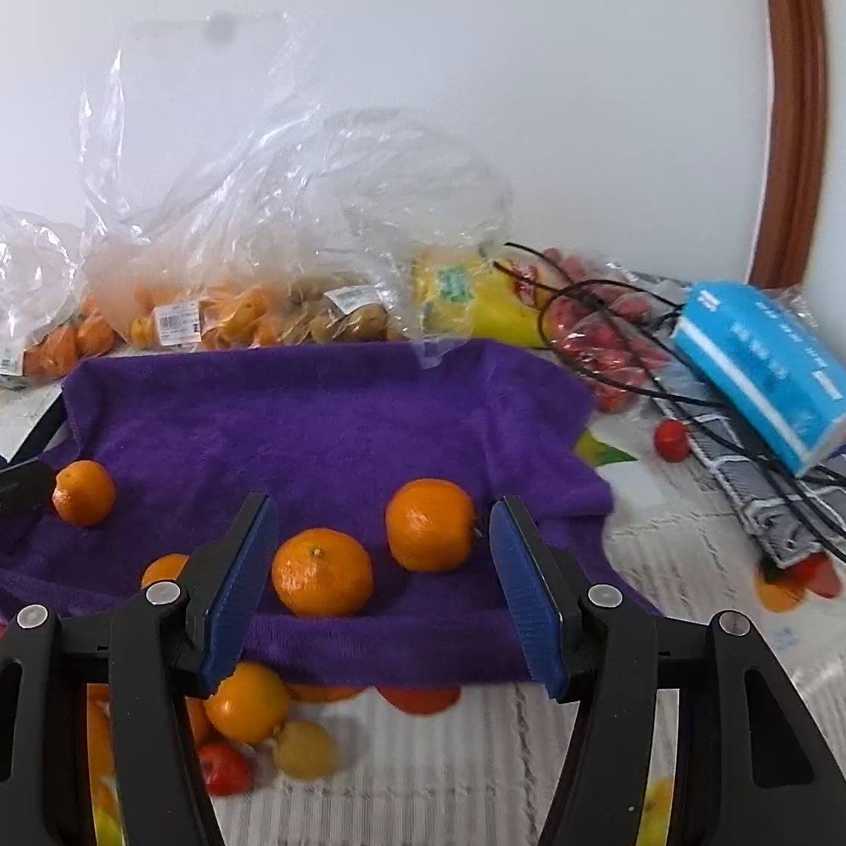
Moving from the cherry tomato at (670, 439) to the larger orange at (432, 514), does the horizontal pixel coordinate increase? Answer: no
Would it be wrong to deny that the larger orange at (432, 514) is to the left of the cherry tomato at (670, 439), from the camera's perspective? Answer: yes
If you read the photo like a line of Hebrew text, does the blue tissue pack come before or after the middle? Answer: before
